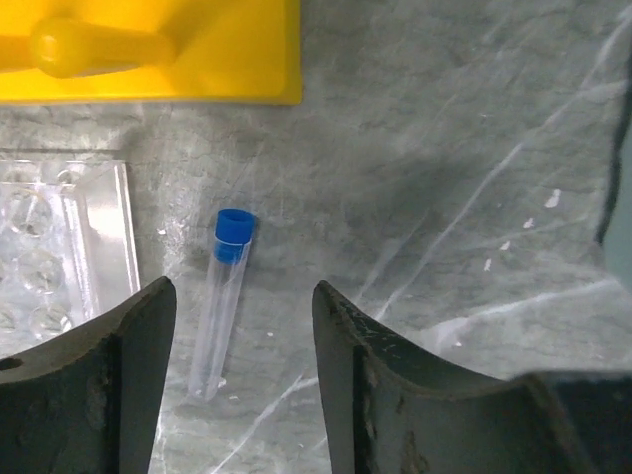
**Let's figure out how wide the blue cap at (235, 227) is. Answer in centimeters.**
1.2 centimeters

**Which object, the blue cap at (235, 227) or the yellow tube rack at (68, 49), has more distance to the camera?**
The blue cap

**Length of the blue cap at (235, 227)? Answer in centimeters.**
1.9 centimeters

